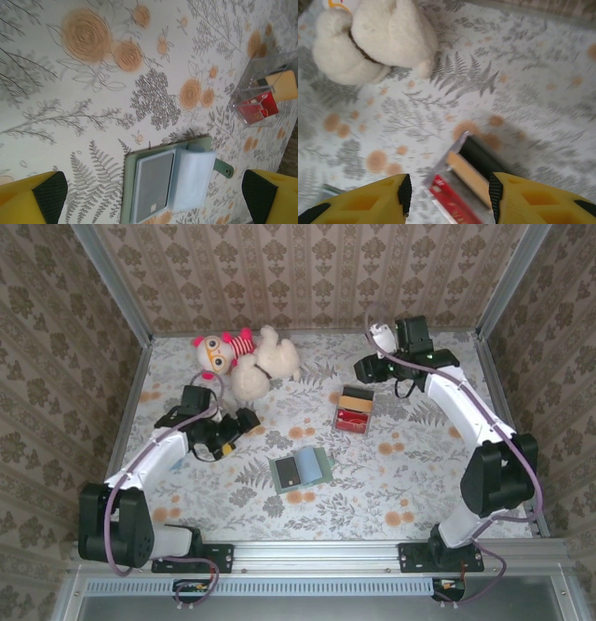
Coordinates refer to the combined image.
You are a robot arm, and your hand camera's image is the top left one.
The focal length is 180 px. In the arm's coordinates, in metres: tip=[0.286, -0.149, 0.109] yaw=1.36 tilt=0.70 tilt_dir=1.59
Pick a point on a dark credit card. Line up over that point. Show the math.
Dark credit card: at (152, 185)
Spot straight below the gripper: (87, 126)
Offset right in the picture ≈ 0.069 m
Offset up in the picture ≈ -0.097 m
Picture right, in the arm's axes = (cos(yaw), sin(yaw)) = (cos(1.36), sin(1.36)) = (0.209, 0.978)
Picture up, in the arm's axes = (-sin(yaw), cos(yaw)) = (-0.978, 0.209)
Move = offset right · picture right + offset up · picture up = 0.069 · (0.209, 0.978) + (-0.097) · (-0.978, 0.209) = (0.109, 0.047) m
Goal = tip + move = (0.286, -0.149) + (0.109, 0.047) = (0.395, -0.102) m
Length of the move = √(0.109² + 0.047²) = 0.119 m
Lined up before moving (within 0.02 m)? 0.119 ≥ 0.02, so no
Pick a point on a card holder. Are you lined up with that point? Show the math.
Card holder: at (139, 184)
Spot straight below the gripper: (87, 126)
Offset right in the picture ≈ 0.050 m
Offset up in the picture ≈ -0.084 m
Picture right, in the arm's axes = (cos(yaw), sin(yaw)) = (cos(1.36), sin(1.36)) = (0.209, 0.978)
Picture up, in the arm's axes = (-sin(yaw), cos(yaw)) = (-0.978, 0.209)
Move = offset right · picture right + offset up · picture up = 0.050 · (0.209, 0.978) + (-0.084) · (-0.978, 0.209) = (0.093, 0.031) m
Goal = tip + move = (0.286, -0.149) + (0.093, 0.031) = (0.379, -0.118) m
Length of the move = √(0.093² + 0.031²) = 0.098 m
Lined up (within 0.02 m)? 0.098 ≥ 0.02, so no
